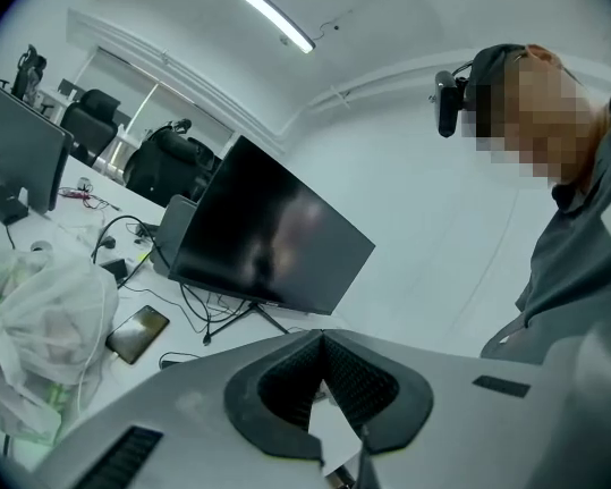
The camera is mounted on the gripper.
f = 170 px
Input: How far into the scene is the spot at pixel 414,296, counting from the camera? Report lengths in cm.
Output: About 77.8 cm
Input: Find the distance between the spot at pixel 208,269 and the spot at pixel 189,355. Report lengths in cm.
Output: About 20.7 cm
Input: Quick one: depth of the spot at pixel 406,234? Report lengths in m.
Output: About 0.948 m
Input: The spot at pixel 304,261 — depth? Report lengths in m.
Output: About 0.523 m
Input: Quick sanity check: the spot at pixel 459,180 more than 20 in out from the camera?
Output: Yes
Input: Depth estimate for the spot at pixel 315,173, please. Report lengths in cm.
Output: About 203.6 cm
